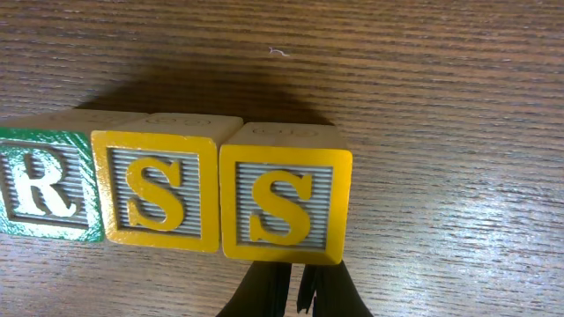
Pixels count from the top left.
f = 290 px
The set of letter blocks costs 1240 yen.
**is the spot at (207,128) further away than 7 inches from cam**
No.

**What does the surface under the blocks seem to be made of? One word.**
Wood

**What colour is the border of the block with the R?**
Green

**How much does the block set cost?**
1240 yen

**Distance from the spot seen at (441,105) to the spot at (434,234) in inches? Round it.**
2 inches.

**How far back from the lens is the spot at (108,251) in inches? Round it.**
4 inches.

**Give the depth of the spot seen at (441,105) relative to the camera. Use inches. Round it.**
3 inches.

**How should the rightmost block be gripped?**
Gently, by its opposite sides

